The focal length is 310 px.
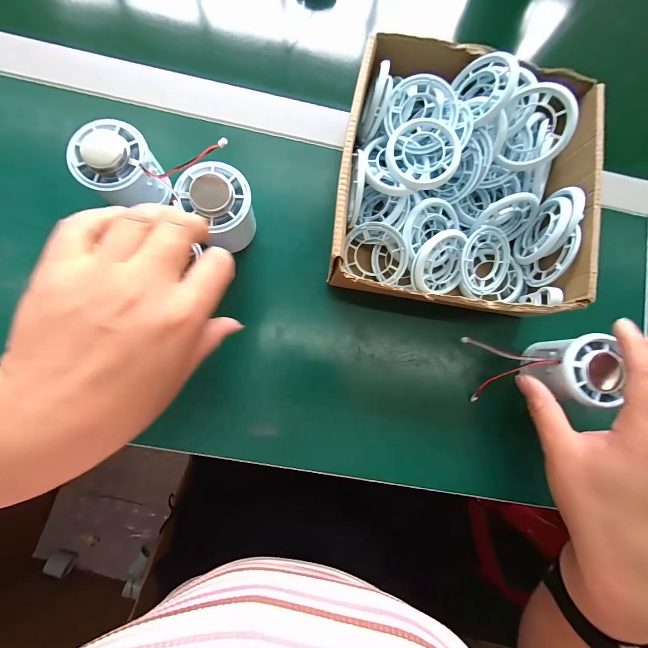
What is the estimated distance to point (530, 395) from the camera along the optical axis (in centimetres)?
24.5

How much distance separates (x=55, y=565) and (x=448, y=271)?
1186 millimetres

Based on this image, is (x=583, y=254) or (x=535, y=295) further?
(x=535, y=295)

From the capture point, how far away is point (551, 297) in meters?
0.243

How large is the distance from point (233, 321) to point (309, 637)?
20.3 cm

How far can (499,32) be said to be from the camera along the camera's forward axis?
765mm

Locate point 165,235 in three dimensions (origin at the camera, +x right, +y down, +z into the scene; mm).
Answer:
(-83, -46, 161)

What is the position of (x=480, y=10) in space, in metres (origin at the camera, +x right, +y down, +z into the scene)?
(0.368, -0.737, 0.723)

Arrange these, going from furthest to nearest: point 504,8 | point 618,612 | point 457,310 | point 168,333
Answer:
1. point 504,8
2. point 457,310
3. point 618,612
4. point 168,333

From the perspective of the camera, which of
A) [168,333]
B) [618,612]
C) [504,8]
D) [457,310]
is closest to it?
[168,333]

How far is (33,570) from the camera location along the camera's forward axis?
0.775m

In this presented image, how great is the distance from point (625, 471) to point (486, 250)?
0.618ft

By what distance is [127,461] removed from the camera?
0.870 metres

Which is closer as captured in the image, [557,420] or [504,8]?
[557,420]

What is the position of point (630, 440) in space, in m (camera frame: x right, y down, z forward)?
(0.193, 0.074, 0.194)

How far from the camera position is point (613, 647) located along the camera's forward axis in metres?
0.203

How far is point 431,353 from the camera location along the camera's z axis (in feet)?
0.936

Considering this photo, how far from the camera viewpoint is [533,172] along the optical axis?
25.1cm

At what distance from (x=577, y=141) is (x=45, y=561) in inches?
52.15

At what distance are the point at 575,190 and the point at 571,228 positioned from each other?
0.034m

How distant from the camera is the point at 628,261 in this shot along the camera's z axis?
1.078 ft

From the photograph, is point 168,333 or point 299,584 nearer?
point 168,333

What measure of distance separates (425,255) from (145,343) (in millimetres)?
209
